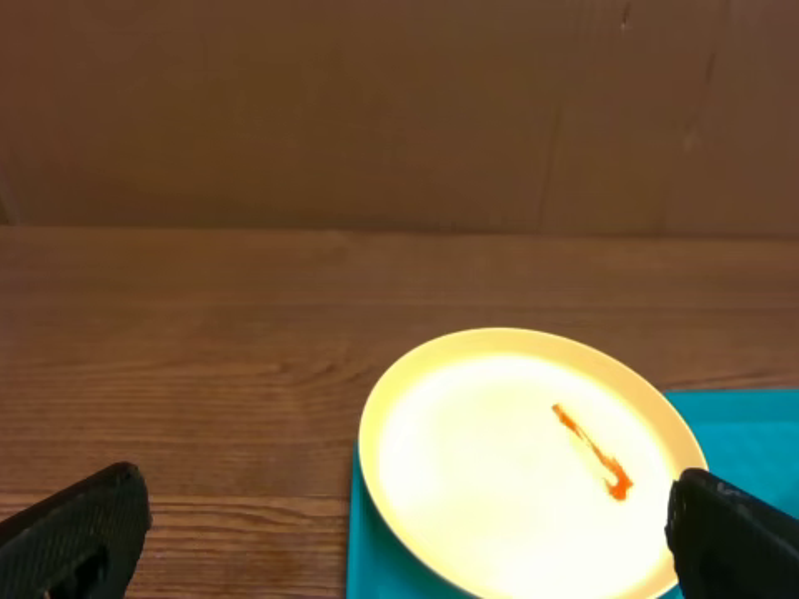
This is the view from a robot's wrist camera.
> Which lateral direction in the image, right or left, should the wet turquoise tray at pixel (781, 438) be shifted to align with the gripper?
left
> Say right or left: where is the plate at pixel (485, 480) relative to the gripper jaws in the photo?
right
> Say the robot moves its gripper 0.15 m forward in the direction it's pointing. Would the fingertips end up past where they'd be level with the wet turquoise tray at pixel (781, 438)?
No
